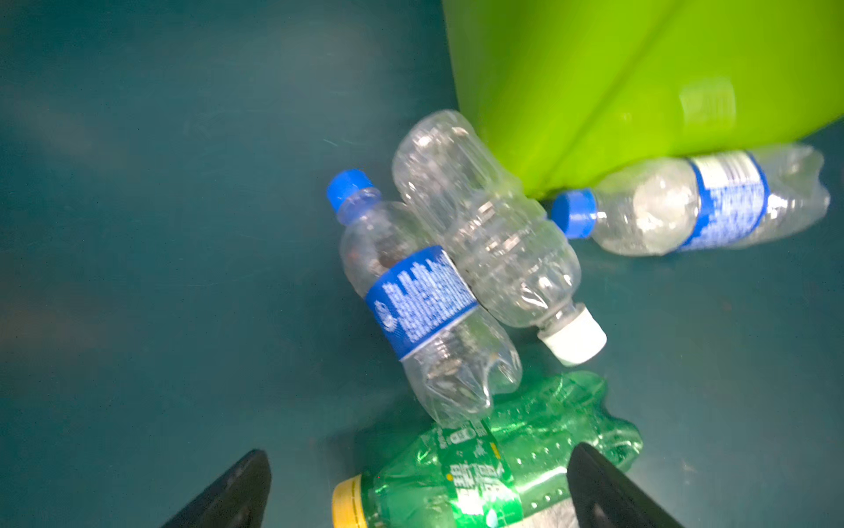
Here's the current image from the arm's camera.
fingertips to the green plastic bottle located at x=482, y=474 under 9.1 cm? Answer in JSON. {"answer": true}
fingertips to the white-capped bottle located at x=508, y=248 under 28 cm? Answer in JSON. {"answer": true}
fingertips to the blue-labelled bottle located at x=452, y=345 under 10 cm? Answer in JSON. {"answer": true}
